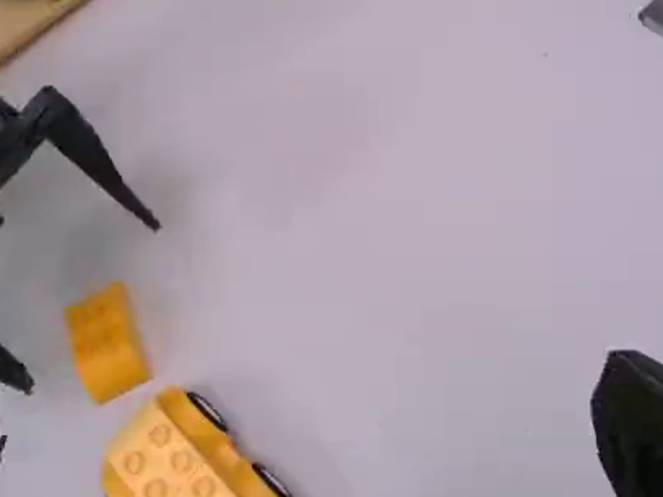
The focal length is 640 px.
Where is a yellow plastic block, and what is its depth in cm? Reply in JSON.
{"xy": [112, 367], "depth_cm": 33.7}
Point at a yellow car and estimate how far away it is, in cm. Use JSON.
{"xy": [177, 478], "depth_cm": 28.2}
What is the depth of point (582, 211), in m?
0.345
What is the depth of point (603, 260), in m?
0.330
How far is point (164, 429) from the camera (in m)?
0.295
